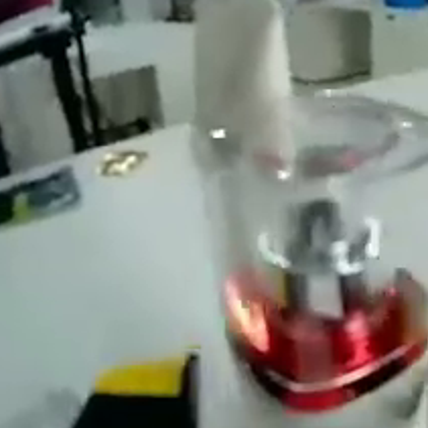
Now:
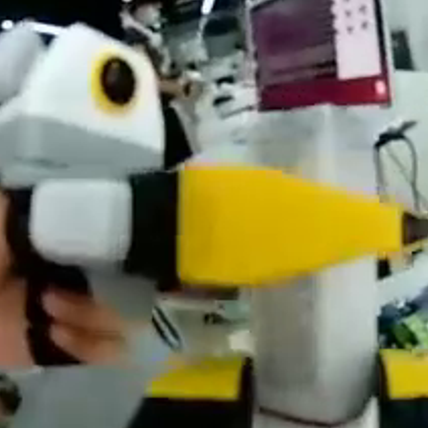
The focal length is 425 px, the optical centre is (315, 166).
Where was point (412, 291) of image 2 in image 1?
[45, 173]
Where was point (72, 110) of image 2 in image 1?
out of view
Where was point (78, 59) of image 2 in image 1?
out of view
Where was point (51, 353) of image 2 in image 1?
moved
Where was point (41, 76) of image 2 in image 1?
out of view
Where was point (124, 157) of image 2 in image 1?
out of view
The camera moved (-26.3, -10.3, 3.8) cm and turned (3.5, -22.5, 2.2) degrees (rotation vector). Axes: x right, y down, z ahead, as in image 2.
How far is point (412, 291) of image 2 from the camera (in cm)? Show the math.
Same point in image 1: (45, 173)
Lens distortion: too large to triangulate
Depth by eye ≈ 51.2 cm
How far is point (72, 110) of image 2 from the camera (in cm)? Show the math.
Same point in image 1: out of view, so can't triangulate
Depth by eye ≈ 14.2 cm
